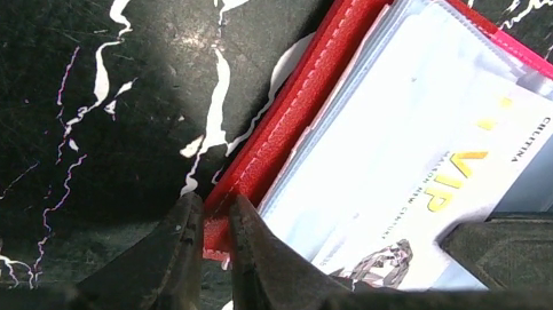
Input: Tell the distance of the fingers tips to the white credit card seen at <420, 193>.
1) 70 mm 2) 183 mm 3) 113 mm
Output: 1
